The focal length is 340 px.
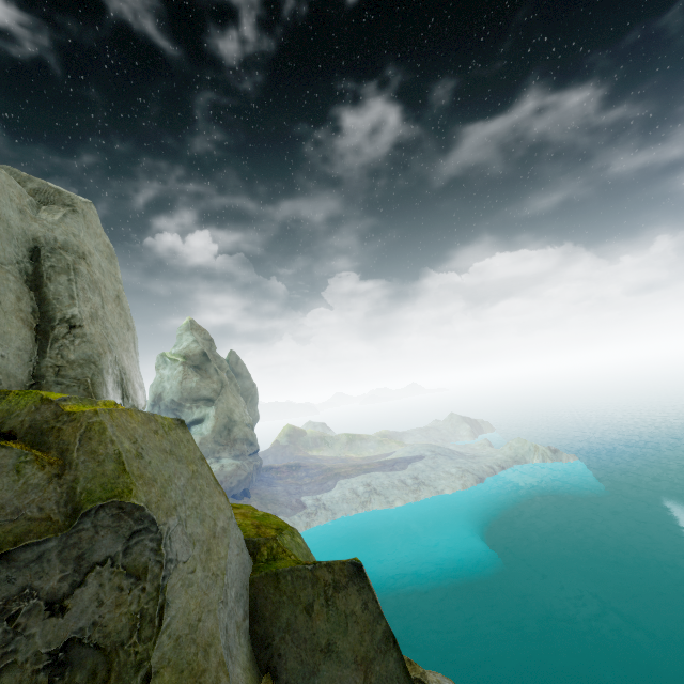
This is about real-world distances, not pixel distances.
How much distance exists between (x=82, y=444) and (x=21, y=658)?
10.4 ft

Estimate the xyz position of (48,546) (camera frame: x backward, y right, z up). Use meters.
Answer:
(-5.63, -4.83, -3.37)

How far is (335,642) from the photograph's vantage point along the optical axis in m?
8.59

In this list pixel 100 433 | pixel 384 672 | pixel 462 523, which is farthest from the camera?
pixel 462 523

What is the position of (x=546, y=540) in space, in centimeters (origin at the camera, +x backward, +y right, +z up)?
(-4869, 2914, -2822)

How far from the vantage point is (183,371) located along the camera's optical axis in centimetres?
5584

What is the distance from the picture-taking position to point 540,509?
174 ft

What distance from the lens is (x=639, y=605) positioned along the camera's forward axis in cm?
3497

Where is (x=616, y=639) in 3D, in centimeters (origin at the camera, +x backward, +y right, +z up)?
(-3122, 2502, -2717)

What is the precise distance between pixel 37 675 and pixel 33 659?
0.74ft

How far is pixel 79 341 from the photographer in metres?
10.2

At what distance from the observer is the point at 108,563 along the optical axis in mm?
6078

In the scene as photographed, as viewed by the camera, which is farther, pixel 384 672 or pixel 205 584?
pixel 384 672

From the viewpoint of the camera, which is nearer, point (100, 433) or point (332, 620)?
point (100, 433)

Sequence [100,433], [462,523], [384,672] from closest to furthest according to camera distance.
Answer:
[100,433]
[384,672]
[462,523]

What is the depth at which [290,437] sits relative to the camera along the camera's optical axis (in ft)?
257

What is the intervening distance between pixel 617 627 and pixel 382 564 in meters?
22.5

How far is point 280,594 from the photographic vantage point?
872cm

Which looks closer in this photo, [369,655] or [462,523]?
[369,655]

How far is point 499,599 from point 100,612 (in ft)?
131

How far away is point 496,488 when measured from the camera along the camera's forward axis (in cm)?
5197

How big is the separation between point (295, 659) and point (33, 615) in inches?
219

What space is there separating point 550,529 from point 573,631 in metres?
20.0
